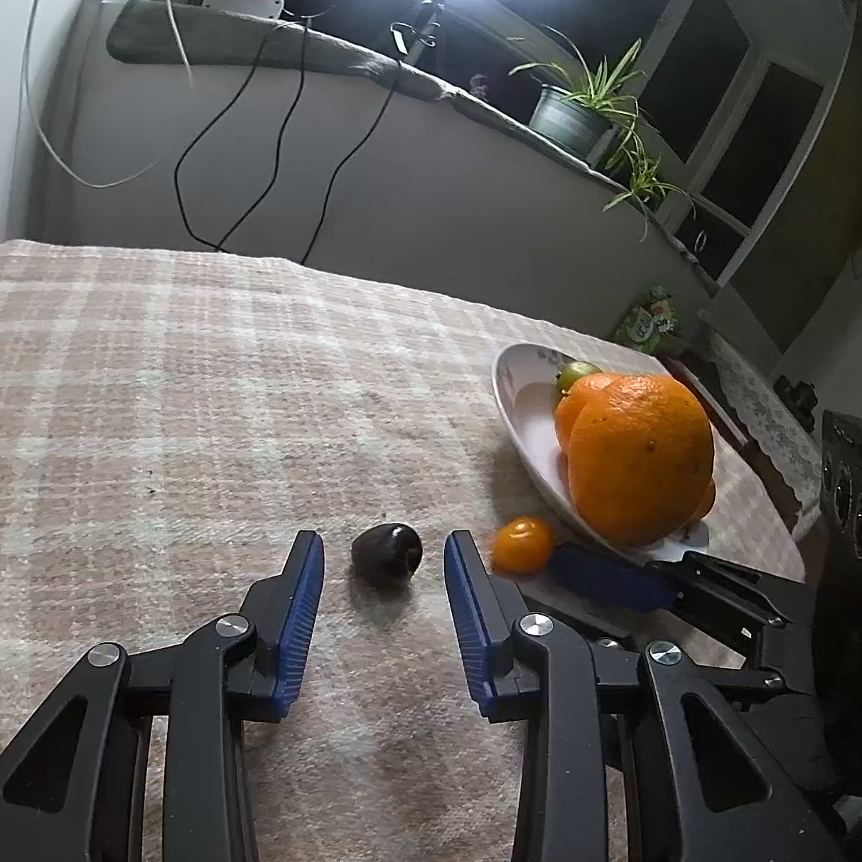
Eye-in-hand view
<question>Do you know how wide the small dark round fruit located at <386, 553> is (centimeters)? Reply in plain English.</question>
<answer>About 2.5 cm across.</answer>
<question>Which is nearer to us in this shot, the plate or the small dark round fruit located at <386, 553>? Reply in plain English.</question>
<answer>Looks like the small dark round fruit.</answer>
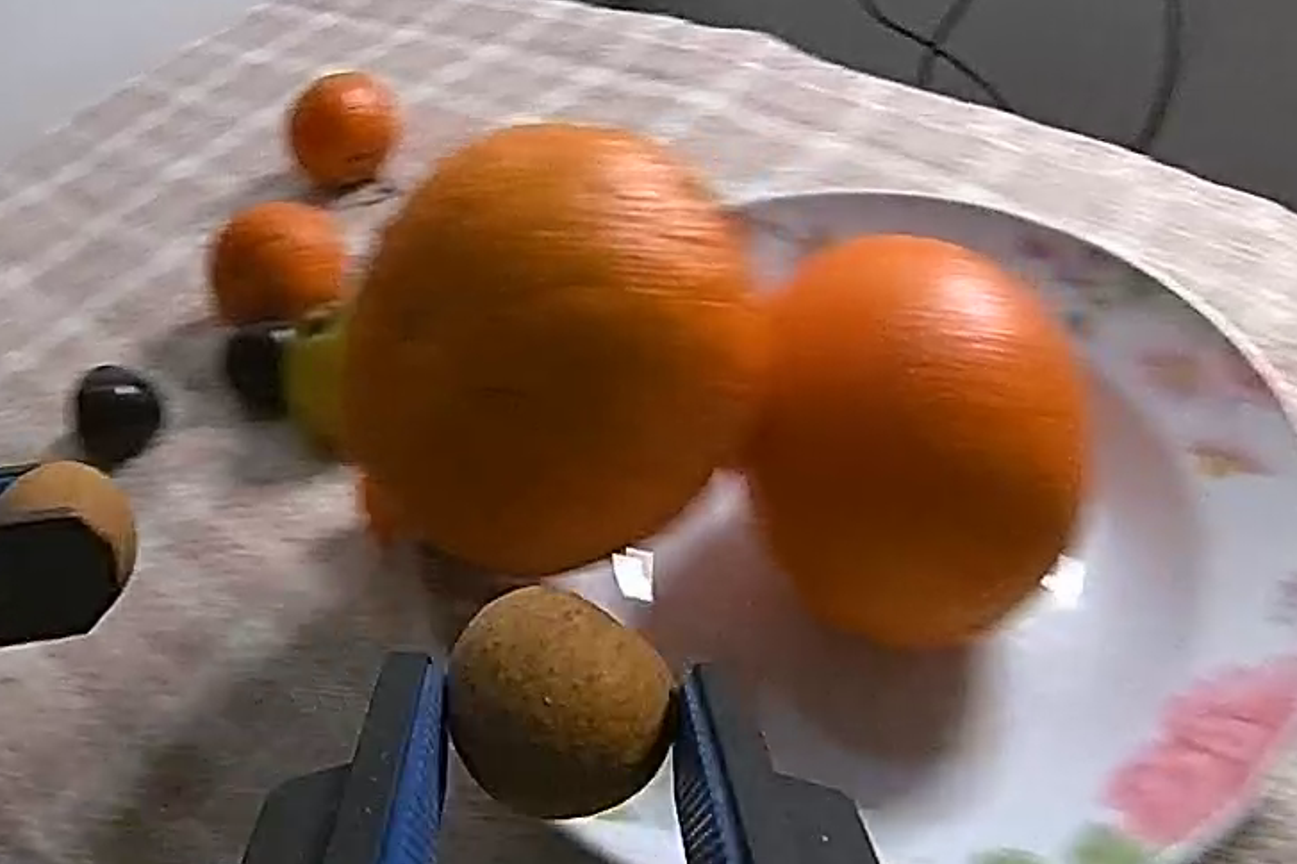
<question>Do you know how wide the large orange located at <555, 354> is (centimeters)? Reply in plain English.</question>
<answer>About 6.9 cm across.</answer>
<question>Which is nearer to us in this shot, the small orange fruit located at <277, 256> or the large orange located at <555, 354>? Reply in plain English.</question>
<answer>Looks like the large orange.</answer>
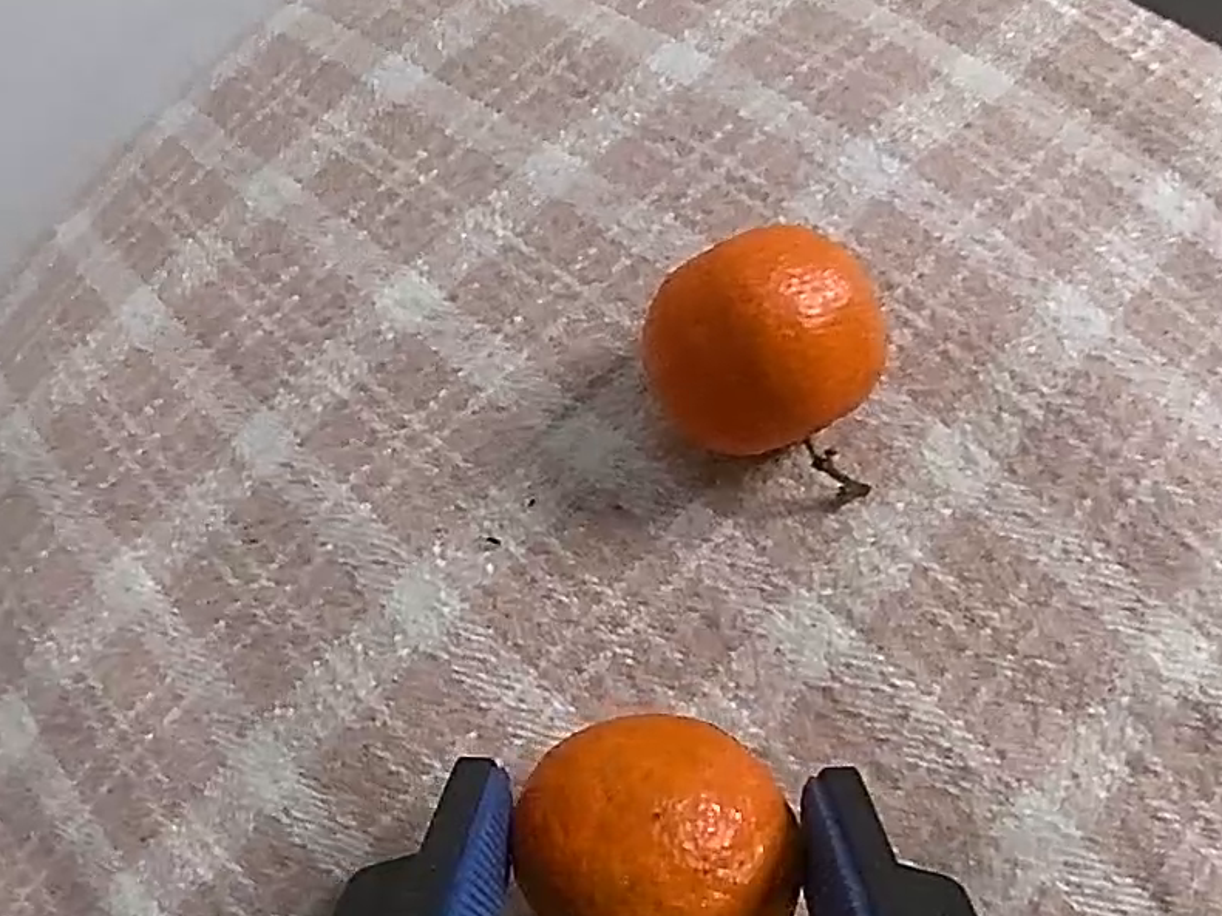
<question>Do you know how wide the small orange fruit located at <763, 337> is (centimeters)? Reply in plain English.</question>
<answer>About 3.7 cm across.</answer>
